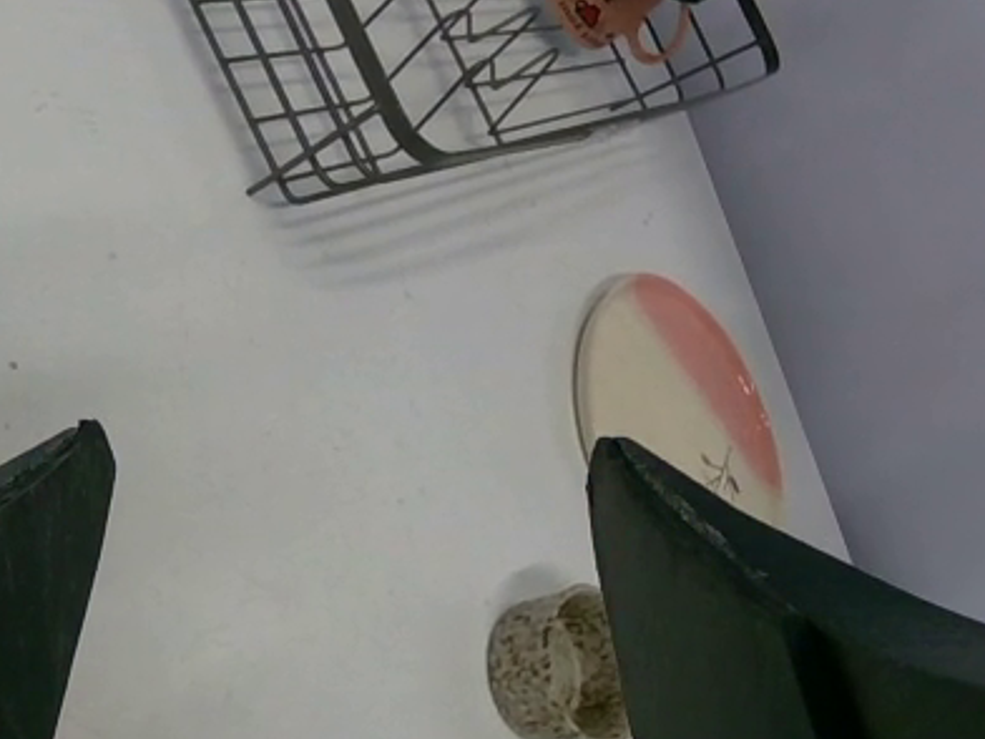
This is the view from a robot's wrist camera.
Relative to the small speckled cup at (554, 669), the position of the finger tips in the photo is higher.
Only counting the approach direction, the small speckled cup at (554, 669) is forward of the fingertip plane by 0.081 metres.
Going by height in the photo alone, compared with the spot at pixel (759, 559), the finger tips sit higher.
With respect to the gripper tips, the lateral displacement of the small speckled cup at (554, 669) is 0.079 metres right.
